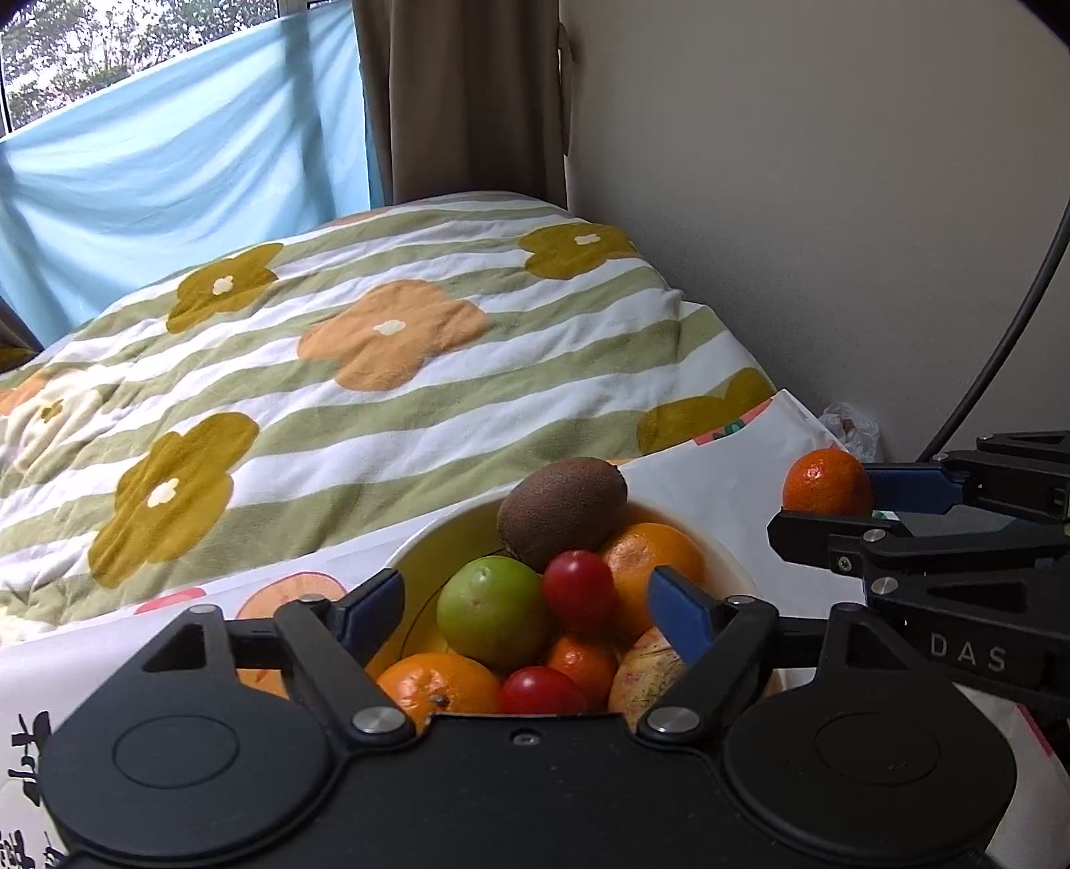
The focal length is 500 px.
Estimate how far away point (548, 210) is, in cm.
105.7
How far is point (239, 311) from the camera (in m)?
0.79
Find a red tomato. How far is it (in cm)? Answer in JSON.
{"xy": [579, 590], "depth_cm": 19.9}
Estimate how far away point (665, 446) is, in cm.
57.2
